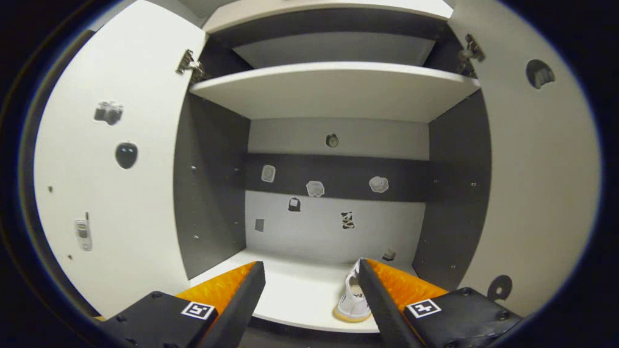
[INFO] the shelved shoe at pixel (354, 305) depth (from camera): 24.1 centimetres.
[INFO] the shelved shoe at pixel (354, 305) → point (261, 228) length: 37.4 centimetres.
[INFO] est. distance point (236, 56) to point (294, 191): 44.0 centimetres.
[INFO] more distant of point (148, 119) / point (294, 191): Point (294, 191).
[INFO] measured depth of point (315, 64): 23.9 centimetres.
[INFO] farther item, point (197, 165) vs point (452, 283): Point (197, 165).
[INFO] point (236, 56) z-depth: 38.7 centimetres.
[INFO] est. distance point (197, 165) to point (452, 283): 52.7 centimetres.
